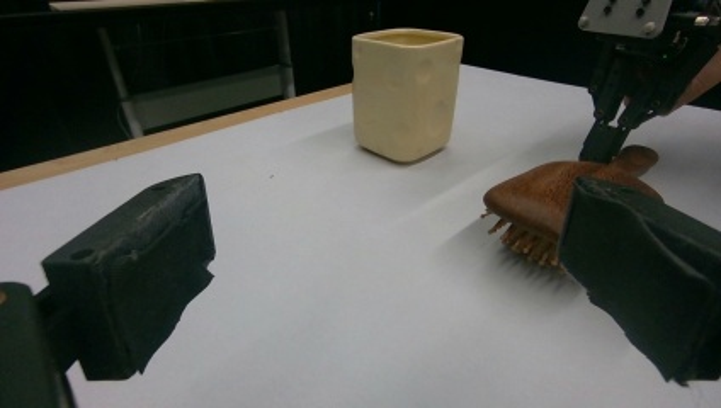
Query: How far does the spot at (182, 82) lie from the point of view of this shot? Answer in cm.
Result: 184.1 cm
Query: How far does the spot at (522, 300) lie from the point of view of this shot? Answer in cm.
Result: 21.4 cm
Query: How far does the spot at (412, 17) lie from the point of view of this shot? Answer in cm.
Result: 120.1 cm
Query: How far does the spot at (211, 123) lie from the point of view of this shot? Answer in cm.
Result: 48.2 cm
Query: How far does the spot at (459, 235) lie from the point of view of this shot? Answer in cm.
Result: 26.6 cm
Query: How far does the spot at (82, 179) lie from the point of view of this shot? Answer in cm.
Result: 34.2 cm
